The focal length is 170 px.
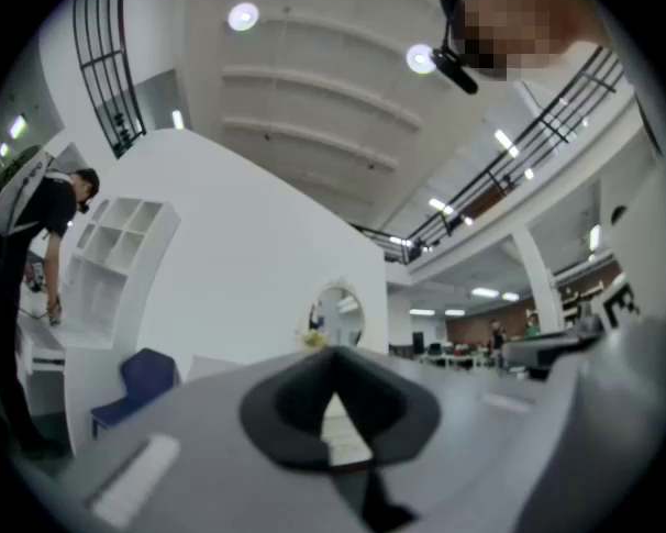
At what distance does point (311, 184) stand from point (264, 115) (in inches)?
101.78

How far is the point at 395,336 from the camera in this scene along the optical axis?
414.3 cm

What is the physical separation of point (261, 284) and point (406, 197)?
4.77m

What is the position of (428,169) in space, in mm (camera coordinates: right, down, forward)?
(2514, -2555, 3662)

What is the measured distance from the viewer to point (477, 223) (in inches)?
92.09

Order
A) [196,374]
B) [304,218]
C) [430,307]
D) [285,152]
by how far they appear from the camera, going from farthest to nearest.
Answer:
[430,307] > [285,152] > [304,218] > [196,374]

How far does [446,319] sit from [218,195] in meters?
8.88

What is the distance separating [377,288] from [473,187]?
3795mm

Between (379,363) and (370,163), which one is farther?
(370,163)

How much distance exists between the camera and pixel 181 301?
37.43 inches

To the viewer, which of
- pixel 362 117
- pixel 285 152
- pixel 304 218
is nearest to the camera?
pixel 304 218

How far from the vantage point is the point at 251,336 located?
1.03 m

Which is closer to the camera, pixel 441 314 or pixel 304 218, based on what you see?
pixel 304 218

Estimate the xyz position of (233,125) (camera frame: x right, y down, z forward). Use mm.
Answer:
(-2819, -3999, 3416)

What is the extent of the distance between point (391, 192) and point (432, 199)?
151.2 centimetres

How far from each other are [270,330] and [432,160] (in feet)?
16.54

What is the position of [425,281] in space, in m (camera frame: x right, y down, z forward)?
(2.197, 0.368, 3.623)

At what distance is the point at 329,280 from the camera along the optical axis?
131.1cm

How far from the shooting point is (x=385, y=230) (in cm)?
595.2

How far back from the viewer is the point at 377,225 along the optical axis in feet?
19.10

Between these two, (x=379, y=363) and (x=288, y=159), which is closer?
(x=379, y=363)

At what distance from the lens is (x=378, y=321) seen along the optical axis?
1361 mm

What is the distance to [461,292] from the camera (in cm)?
410.3
